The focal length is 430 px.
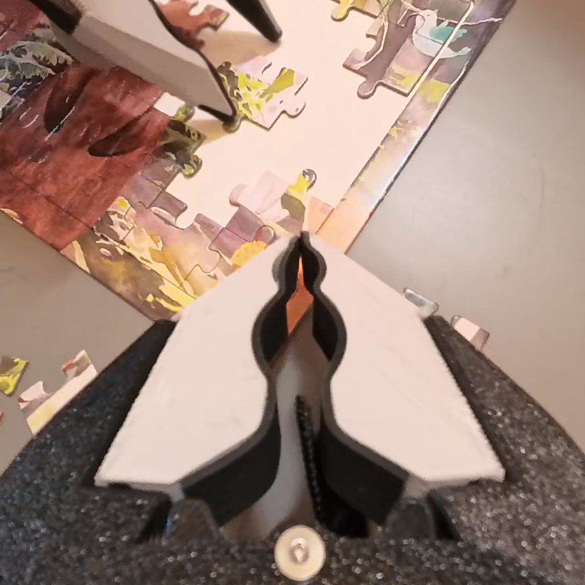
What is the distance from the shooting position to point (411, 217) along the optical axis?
0.17m

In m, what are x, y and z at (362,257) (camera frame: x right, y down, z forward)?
(0.028, -0.015, 0.168)

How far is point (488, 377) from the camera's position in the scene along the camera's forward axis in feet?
0.26

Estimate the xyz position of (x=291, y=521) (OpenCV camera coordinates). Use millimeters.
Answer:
(0, 77, 147)

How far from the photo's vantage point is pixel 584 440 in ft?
0.46

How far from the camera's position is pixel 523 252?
0.16 metres

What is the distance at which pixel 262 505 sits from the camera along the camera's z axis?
5.88 inches

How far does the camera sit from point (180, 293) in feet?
0.57

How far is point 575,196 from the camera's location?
0.16 m

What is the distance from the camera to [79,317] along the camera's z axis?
17.8cm

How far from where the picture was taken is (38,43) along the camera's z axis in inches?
8.75

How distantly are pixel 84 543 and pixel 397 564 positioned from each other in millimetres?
40

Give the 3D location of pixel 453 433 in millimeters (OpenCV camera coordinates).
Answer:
(27, 23, 70)
